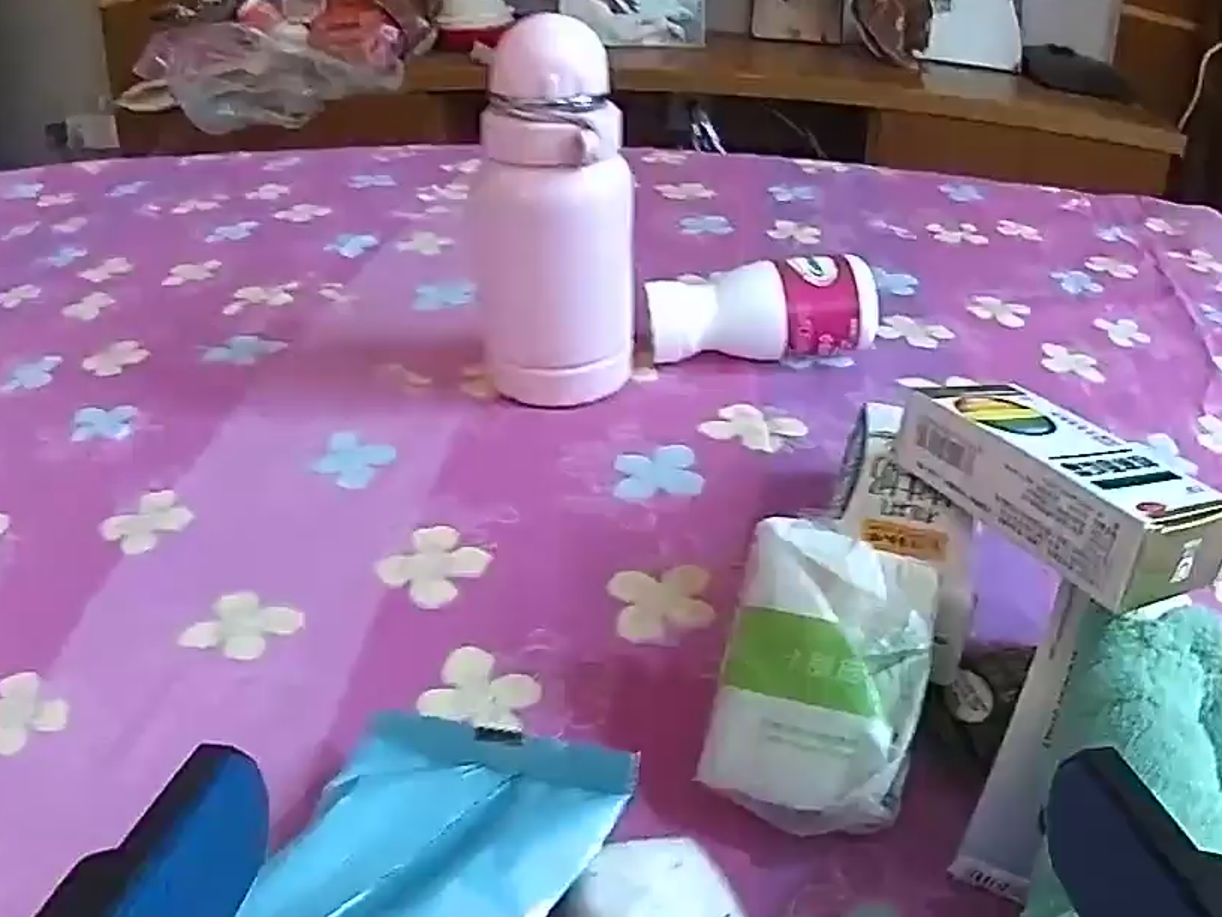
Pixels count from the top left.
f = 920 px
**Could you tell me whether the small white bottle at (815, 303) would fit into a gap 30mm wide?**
no

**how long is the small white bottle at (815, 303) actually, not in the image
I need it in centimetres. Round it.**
My estimate is 11cm.

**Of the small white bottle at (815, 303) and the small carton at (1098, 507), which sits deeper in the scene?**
The small white bottle is the farther one.

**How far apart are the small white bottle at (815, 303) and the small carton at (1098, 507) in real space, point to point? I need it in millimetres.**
About 220mm, straight-line.

